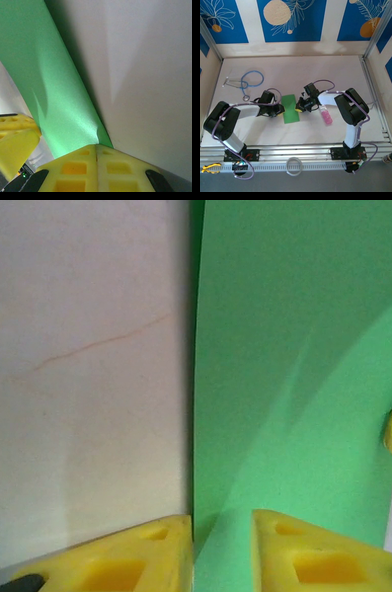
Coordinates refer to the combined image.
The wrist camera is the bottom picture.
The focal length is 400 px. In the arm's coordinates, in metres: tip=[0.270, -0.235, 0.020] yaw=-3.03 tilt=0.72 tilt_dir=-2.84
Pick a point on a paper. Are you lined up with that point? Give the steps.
Paper: at (324, 342)
Going straight down, the gripper lands at: (212, 524)
Offset right in the picture ≈ 0.037 m
Offset up in the picture ≈ 0.038 m
Picture right, in the arm's axes = (cos(yaw), sin(yaw)) = (cos(-3.03), sin(-3.03)) = (-0.994, -0.111)
Picture up, in the arm's axes = (-sin(yaw), cos(yaw)) = (0.111, -0.994)
Move = offset right · picture right + offset up · picture up = 0.037 · (-0.994, -0.111) + 0.038 · (0.111, -0.994) = (-0.033, -0.042) m
New position = tip + move = (0.270, -0.235) + (-0.033, -0.042) = (0.237, -0.277) m
Length of the move = √((-0.033)² + (-0.042)²) = 0.053 m
Lined up (within 0.02 m)? 0.053 ≥ 0.02, so no
